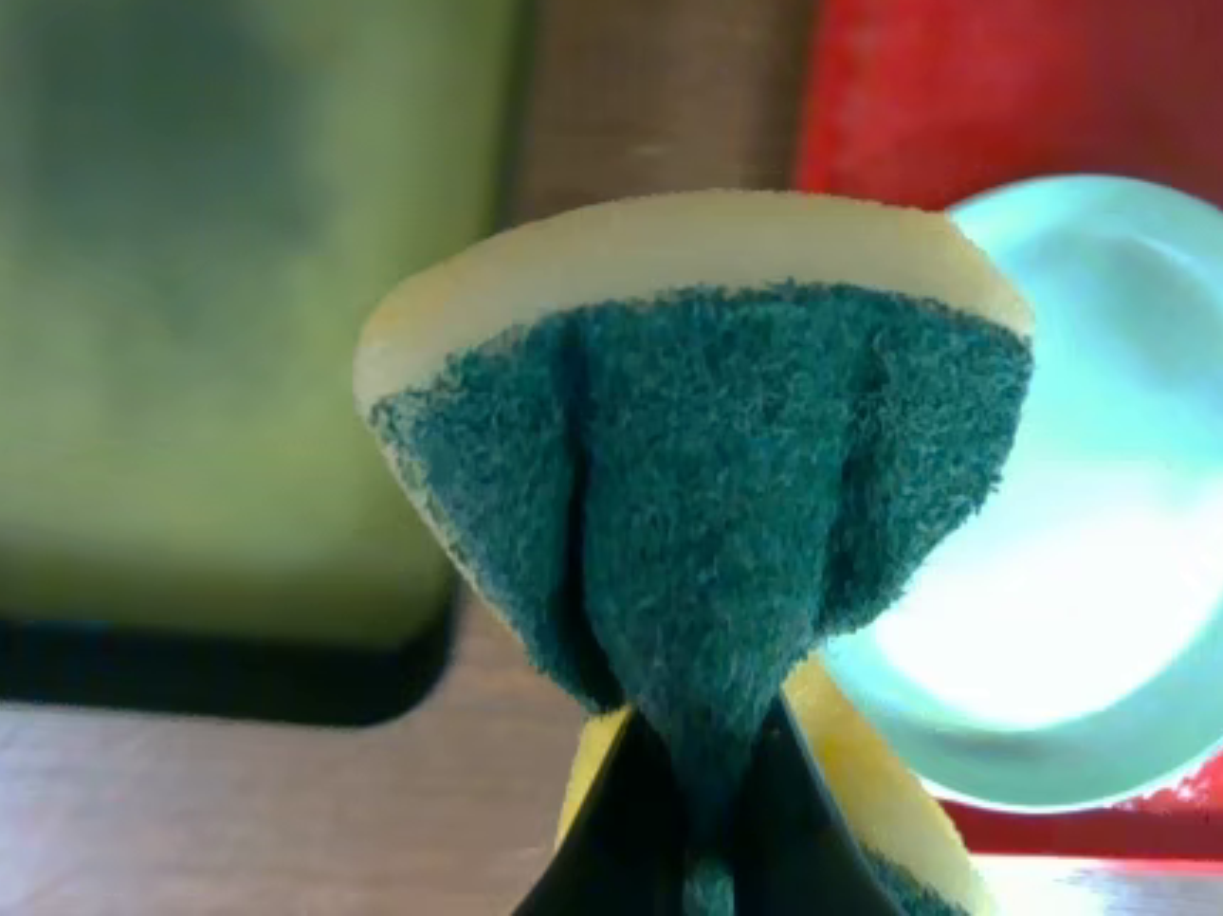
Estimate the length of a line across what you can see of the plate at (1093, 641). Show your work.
Actual size: about 19.5 cm
Edge pixels: (1031, 811), (1204, 204)
Size in the image = sqrt((1204 - 1031)^2 + (811 - 204)^2) = 631 px
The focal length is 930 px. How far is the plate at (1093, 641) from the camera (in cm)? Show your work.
Distance = focal length * actual size / size in the image = 930 * 19.5 / 631 = 28.7 cm
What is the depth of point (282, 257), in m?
0.24
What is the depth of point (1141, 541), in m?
0.29
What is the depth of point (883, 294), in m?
0.07
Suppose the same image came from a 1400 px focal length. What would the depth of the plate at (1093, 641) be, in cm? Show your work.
Distance = focal length * actual size / size in the image = 1400 * 19.5 / 631 = 43.3 cm
